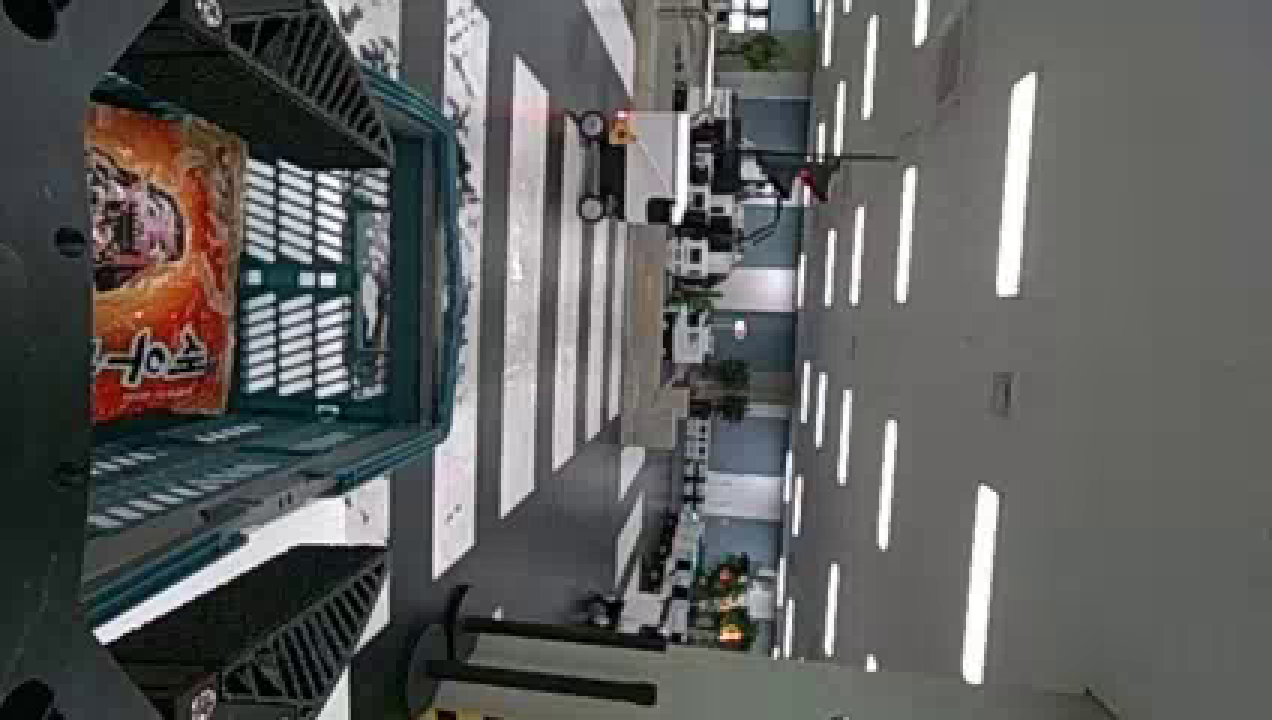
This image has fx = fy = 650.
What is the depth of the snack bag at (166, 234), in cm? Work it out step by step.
Real size ≈ 14.7 cm
Opposite edges: (166, 121), (166, 409)
Size in pixels = 409 - 121 = 288 px
Distance from the camera = focal length · real size / size in pixels = 650 · 14.7 / 288 = 33.2 cm
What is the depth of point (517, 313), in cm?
331.8
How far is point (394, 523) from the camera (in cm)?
218.3
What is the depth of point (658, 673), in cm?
280.7
